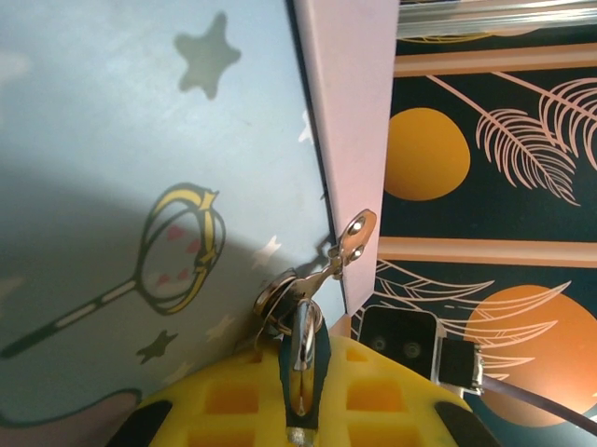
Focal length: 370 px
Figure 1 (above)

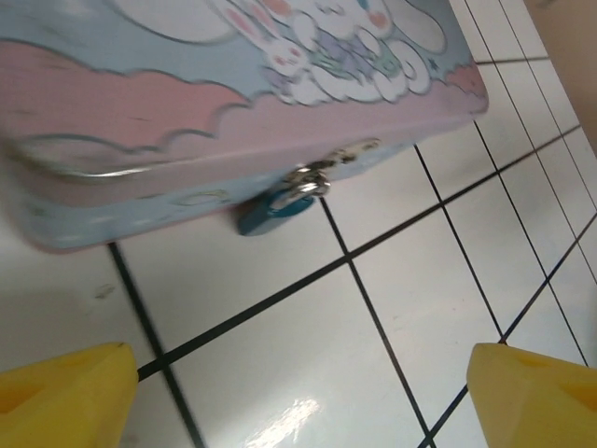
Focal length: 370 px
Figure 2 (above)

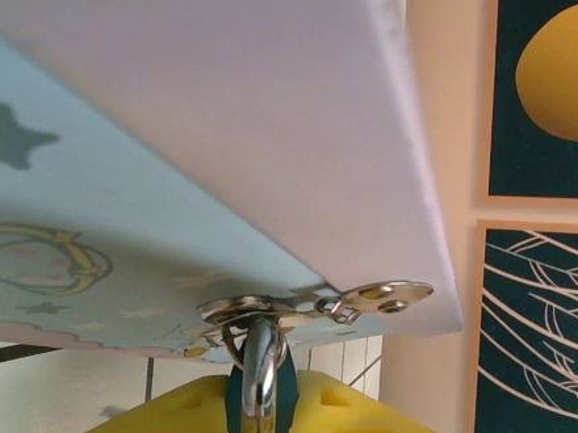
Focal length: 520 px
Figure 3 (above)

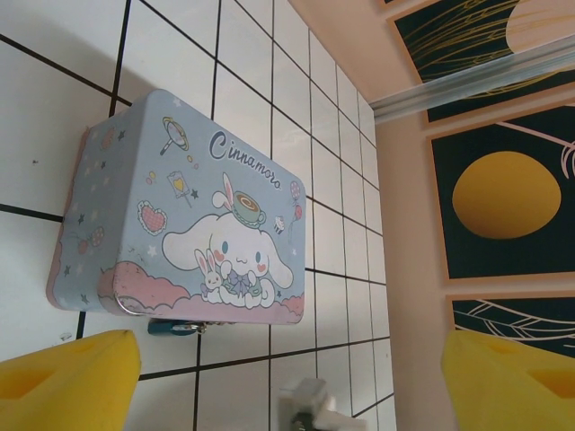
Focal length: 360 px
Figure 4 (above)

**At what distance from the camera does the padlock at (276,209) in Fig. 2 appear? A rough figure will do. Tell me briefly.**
Maybe 5 inches.

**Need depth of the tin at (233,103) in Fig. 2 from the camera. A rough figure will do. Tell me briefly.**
Depth: 3 inches.

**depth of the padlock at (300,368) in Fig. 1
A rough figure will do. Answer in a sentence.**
That's 3 inches.

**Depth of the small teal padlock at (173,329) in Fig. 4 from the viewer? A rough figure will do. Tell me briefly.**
Roughly 10 inches from the viewpoint.

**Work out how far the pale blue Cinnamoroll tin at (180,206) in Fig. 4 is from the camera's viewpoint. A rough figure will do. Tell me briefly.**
Approximately 8 inches.

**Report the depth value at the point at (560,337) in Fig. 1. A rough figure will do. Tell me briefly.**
24 inches, roughly.

